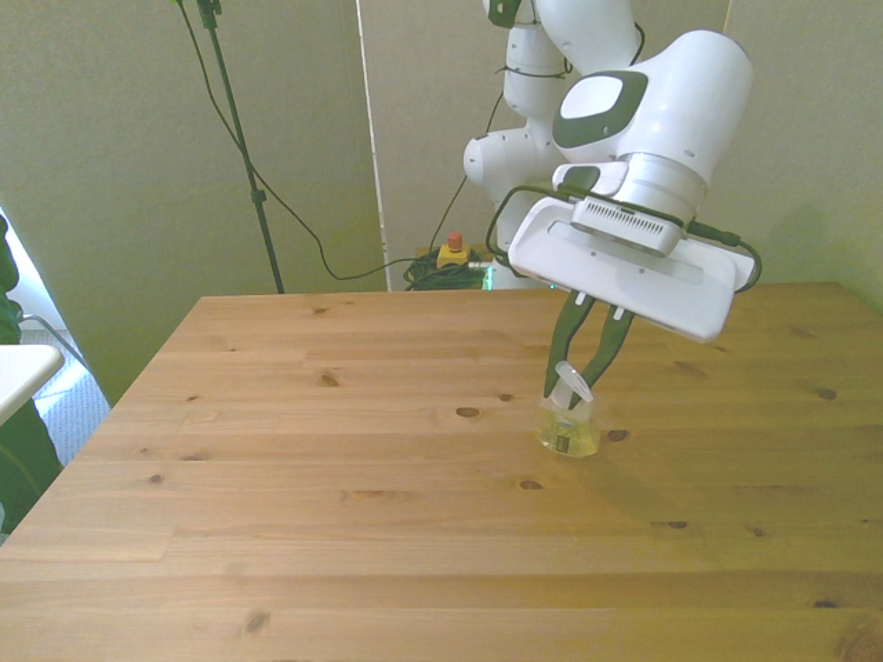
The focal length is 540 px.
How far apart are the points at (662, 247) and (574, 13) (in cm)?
34.2
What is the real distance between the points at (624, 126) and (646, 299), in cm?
16.0
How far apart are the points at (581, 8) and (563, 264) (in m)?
0.340
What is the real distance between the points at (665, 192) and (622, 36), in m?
0.301
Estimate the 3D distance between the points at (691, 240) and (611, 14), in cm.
33.7
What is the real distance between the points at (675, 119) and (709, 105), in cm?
2.8
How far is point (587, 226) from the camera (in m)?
0.496
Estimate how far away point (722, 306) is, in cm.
43.6
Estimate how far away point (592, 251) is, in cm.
48.7
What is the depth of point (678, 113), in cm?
45.5
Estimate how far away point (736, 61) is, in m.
0.451
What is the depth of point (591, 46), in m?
0.649
